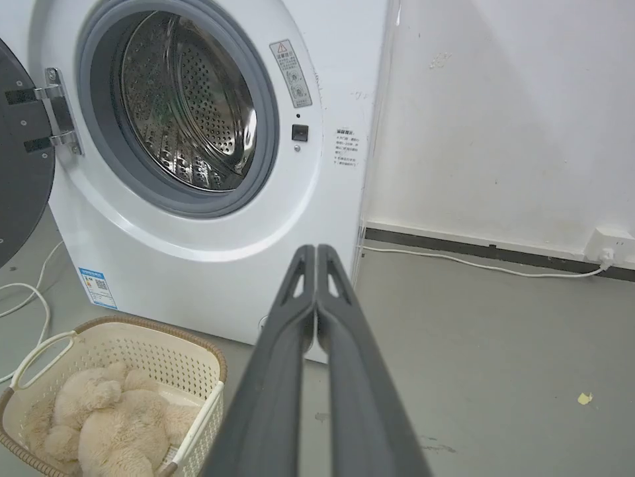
(1) Point x=600, y=452 farther than point x=86, y=419 by? (in centimeters) Format: JSON
Solution: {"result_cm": 9.0}
(2) the depth at point x=557, y=130? (in centimeters) Format: JSON
Solution: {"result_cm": 82.0}
(3) Going by depth from the camera, is point x=495, y=108 the nearer one relative to point x=140, y=432? Format: JSON
Solution: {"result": false}
(4) Kindly provide the distance between point x=270, y=46 and point x=86, y=419. (in centimeters) Format: JSON
Solution: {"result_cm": 59.2}
(5) Is the camera closer to point x=23, y=129 than to point x=270, y=46? Format: JSON
Solution: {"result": false}
